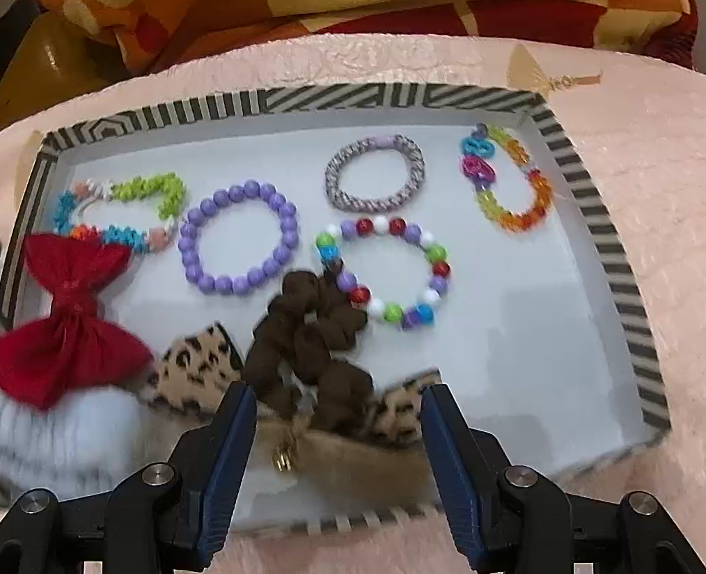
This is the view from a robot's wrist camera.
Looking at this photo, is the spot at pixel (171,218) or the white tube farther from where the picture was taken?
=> not found
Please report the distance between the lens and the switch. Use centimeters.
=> not found
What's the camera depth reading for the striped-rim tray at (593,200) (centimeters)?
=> about 21.7cm
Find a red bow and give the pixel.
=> (71,326)
